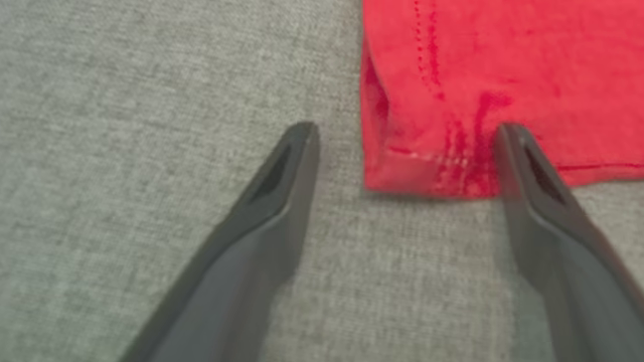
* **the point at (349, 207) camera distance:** 0.09 m
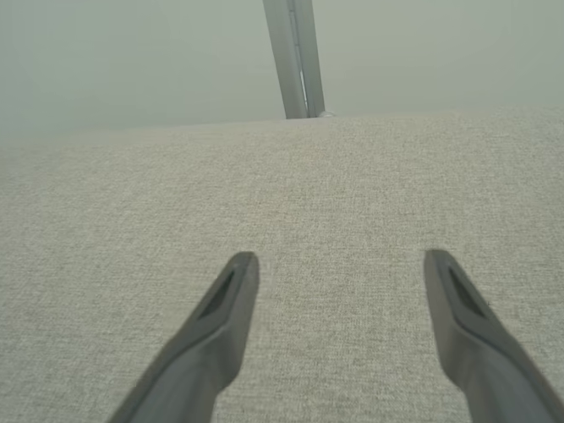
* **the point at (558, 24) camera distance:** 0.59 m
